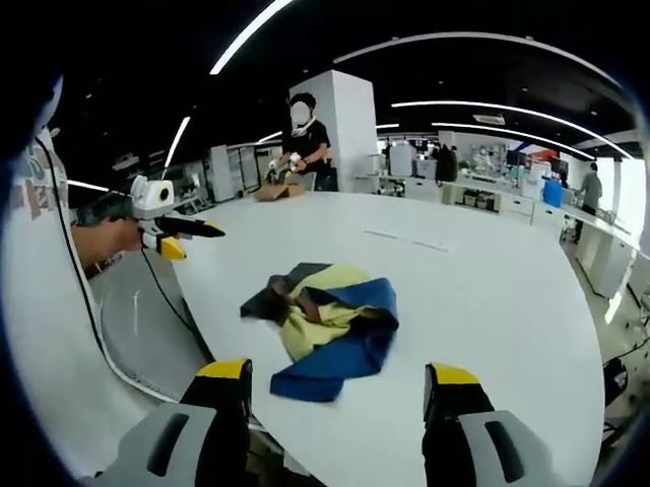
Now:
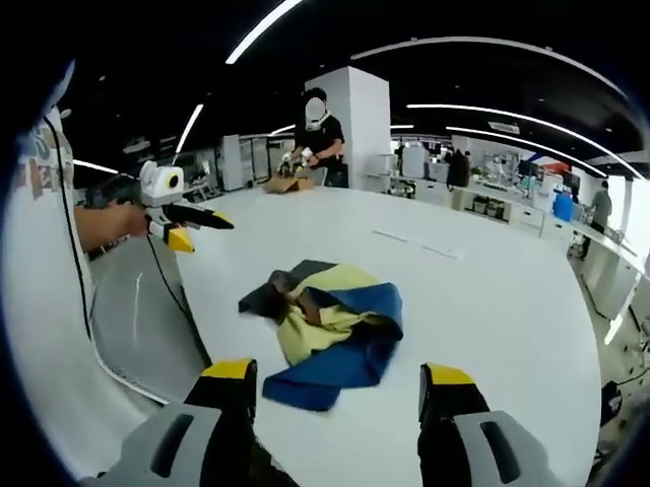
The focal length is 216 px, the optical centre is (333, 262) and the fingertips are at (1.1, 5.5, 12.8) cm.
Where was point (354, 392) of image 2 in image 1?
[357, 381]
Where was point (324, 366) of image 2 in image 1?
[326, 360]
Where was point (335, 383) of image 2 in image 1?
[338, 374]
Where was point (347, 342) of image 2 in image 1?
[347, 336]
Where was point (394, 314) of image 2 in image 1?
[389, 305]
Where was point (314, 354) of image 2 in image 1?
[316, 349]
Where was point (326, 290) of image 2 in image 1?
[323, 288]
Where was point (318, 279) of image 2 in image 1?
[315, 279]
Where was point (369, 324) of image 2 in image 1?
[365, 317]
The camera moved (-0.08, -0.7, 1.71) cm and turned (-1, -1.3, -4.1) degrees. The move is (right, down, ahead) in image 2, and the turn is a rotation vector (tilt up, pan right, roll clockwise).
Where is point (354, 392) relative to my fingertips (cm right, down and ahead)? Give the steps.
Match in image 1: (357, 381)
Lens distortion: too large to triangulate
Estimated depth ≈ 21.9 cm
Right of the camera ≈ 2.5 cm
Down from the camera ≈ 15.2 cm
Offset = (right, down, depth) - fingertips = (2.5, 15.2, 21.9) - (1.1, 5.5, 12.8) = (1.4, 9.7, 9.1) cm
Between the fingers? no
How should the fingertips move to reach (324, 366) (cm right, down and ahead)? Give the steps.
Match in image 1: (326, 360)
Lens distortion: too large to triangulate
Estimated depth ≈ 23.4 cm
Right of the camera ≈ -1.0 cm
Down from the camera ≈ 12.4 cm
Offset = (right, down, depth) - fingertips = (-1.0, 12.4, 23.4) - (1.1, 5.5, 12.8) = (-2.1, 6.9, 10.6) cm
Between the fingers? no
